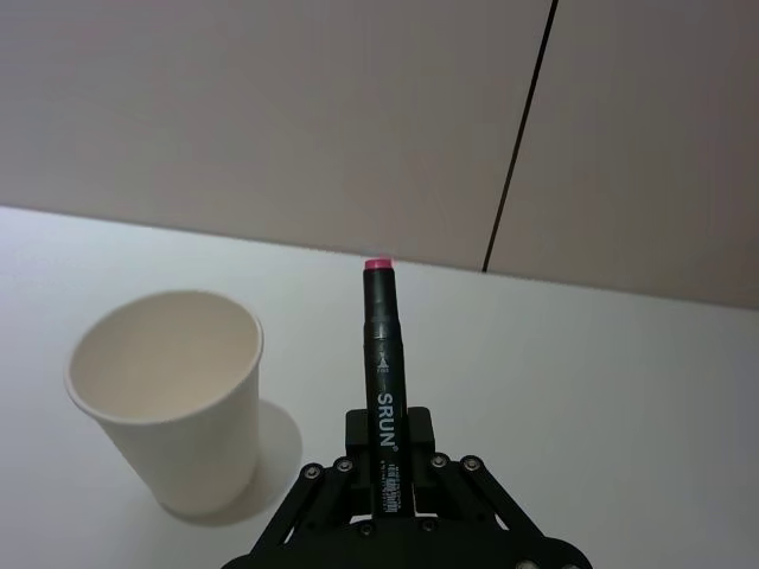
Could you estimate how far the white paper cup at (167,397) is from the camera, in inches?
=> Approximately 10.9 inches.
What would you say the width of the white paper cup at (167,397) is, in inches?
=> Somewhere near 3.5 inches.
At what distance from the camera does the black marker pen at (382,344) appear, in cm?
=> The depth is 16.4 centimeters.
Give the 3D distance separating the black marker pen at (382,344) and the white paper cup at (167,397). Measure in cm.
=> approx 17.6 centimeters
